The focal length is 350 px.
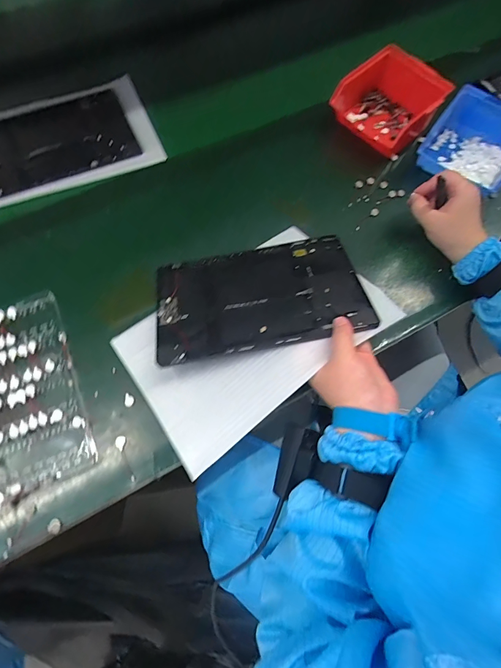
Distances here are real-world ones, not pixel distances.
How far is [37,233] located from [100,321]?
0.489 feet

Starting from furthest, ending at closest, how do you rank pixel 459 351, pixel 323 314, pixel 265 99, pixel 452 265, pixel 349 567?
pixel 459 351 → pixel 265 99 → pixel 452 265 → pixel 323 314 → pixel 349 567

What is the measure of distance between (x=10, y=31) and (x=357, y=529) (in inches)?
53.77

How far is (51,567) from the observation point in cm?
44.1

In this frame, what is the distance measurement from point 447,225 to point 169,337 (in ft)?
1.152

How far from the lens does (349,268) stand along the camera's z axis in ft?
1.364

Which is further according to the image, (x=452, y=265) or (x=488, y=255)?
(x=452, y=265)

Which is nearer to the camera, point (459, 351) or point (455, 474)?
point (455, 474)

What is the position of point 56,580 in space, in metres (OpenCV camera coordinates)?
(-0.247, 0.312, 0.439)

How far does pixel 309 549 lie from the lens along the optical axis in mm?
271

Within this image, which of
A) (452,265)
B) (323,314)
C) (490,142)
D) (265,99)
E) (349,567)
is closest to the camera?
(349,567)

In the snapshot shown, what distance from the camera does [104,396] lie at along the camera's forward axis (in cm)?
38.9

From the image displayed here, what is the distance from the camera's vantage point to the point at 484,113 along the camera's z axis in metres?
0.481

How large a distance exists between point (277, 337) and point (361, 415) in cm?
11.7

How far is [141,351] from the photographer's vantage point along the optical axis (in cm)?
39.9

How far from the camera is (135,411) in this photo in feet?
1.277

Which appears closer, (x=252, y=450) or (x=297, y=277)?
(x=297, y=277)

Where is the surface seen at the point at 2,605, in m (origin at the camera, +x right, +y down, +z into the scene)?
(-0.277, 0.304, 0.387)

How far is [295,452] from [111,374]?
225 mm

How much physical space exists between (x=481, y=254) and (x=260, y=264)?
0.257m

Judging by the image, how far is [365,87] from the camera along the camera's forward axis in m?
0.531

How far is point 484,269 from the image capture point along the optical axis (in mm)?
399

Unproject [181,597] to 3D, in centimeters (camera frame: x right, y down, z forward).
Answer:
(-13.3, 50.7, 66.7)
